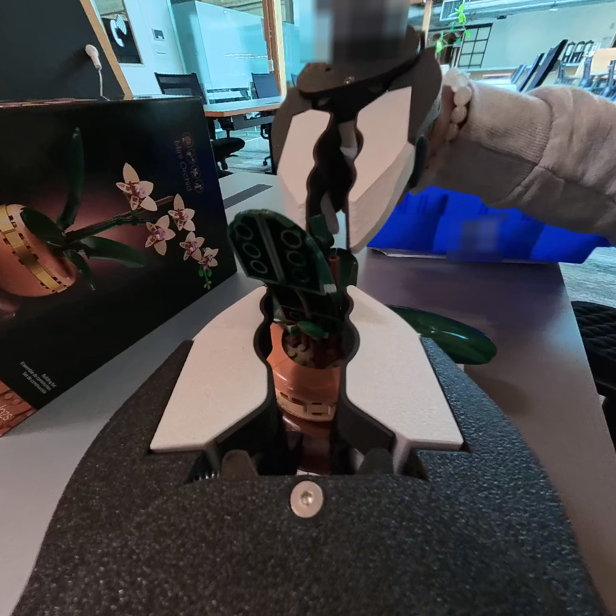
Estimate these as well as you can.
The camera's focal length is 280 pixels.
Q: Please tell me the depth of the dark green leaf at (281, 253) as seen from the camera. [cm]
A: 9.0
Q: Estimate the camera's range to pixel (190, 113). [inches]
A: 9.8
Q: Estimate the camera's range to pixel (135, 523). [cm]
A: 4.7
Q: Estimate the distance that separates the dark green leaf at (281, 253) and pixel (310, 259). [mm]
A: 10
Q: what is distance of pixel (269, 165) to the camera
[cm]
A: 384.2
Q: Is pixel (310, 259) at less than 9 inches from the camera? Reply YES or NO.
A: YES.
